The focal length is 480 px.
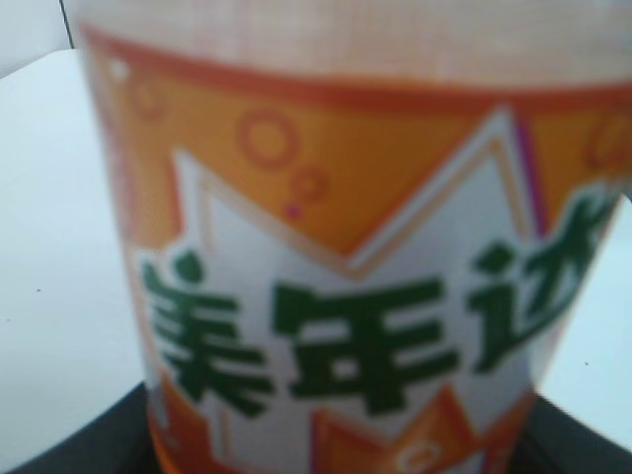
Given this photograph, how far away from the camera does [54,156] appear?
14.49 inches

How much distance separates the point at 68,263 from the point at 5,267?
0.033 m

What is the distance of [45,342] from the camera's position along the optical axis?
227mm

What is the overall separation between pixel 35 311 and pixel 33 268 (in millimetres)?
35

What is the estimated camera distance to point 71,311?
0.242 m

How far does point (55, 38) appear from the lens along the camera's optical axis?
1.994 feet

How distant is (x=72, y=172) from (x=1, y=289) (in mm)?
121

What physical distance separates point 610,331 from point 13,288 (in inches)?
11.73

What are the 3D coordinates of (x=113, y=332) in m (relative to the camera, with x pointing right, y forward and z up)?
(-0.096, 0.233, -0.053)

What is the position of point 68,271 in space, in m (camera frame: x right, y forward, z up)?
(-0.134, 0.266, -0.027)

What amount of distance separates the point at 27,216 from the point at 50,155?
3.29 inches

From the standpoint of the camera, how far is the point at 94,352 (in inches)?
8.79

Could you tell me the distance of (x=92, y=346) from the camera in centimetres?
22.6

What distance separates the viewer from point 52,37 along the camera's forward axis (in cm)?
60.3

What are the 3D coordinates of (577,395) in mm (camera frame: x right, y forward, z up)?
(108, 203, -72)

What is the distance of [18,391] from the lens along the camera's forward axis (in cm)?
20.7

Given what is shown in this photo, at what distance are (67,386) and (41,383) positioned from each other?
0.038 ft

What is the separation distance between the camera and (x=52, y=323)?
23.7cm
